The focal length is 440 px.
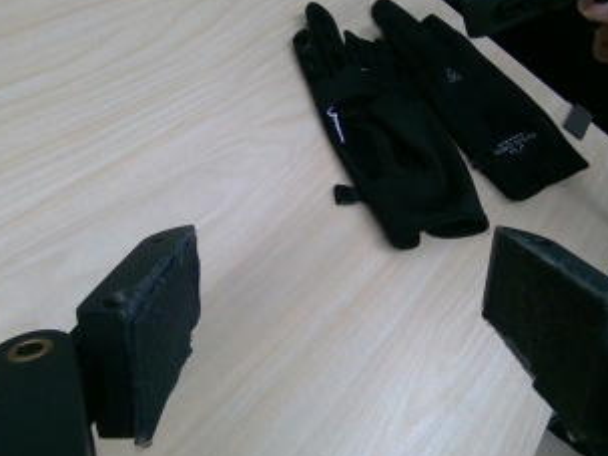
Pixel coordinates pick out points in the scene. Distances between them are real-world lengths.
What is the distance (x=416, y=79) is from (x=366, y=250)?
0.162 metres

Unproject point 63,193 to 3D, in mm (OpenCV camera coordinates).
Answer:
(-130, -18, 235)

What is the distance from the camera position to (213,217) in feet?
0.835

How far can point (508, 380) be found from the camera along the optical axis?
26.0cm

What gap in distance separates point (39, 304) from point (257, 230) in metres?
0.117

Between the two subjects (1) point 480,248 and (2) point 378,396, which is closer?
(2) point 378,396

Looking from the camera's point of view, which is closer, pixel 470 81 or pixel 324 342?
pixel 324 342

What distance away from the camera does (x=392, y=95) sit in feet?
1.086

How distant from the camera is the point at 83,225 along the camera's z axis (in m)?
0.230

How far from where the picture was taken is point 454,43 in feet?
1.248

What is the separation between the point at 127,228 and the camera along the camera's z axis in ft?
0.778

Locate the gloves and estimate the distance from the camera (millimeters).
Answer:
[402,127], 314 millimeters

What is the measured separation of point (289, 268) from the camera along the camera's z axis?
0.254 meters

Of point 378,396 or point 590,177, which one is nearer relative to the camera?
point 378,396

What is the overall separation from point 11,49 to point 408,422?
1.055 ft

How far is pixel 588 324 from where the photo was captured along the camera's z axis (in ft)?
0.230

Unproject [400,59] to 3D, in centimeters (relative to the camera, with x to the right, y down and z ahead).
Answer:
(7.9, -13.9, 35.7)

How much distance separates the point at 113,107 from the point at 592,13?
29.4 cm
